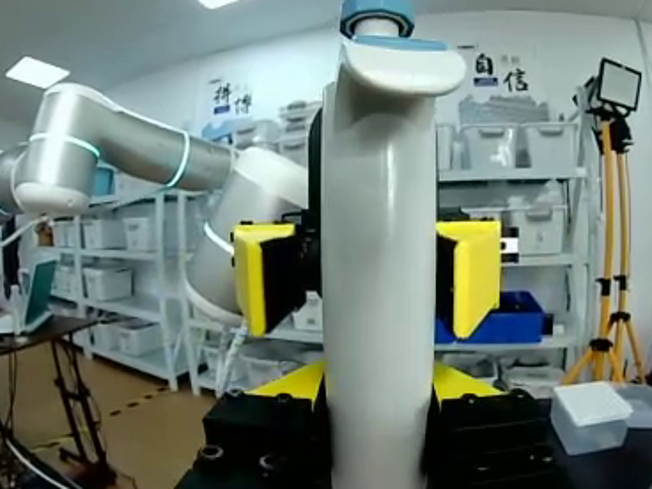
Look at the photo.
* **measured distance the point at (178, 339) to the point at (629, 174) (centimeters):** 333
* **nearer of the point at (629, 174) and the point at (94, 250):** point at (629, 174)
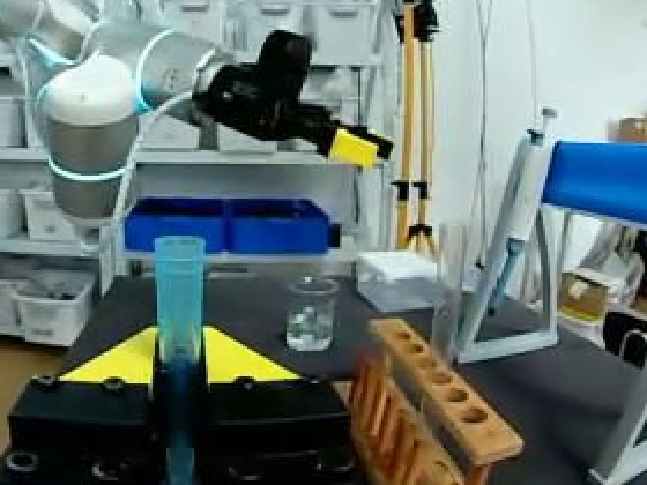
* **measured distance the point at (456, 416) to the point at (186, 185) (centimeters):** 231
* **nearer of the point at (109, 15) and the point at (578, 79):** point at (109, 15)
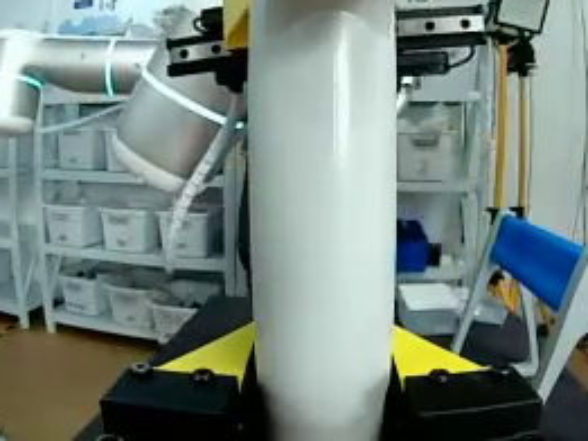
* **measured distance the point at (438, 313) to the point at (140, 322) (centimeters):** 194
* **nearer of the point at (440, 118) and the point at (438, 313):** point at (438, 313)
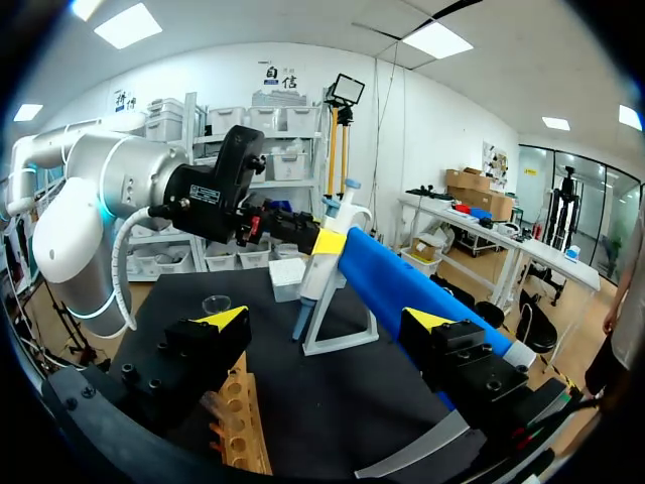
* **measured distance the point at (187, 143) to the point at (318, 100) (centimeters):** 146
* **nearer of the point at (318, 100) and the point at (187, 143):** point at (187, 143)
